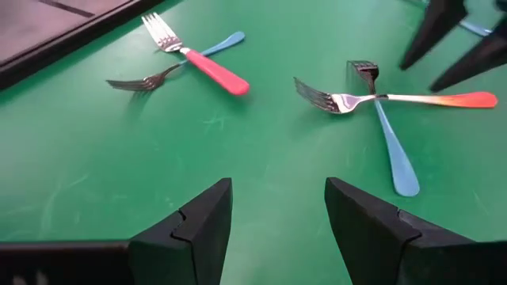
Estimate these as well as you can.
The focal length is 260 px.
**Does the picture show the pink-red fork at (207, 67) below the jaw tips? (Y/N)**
N

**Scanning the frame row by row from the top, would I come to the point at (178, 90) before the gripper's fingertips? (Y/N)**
Y

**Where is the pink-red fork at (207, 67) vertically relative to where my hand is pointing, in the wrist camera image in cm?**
4.0 cm up

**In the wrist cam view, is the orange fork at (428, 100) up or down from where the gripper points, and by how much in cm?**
1.1 cm up

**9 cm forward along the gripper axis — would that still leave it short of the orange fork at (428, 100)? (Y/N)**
Y

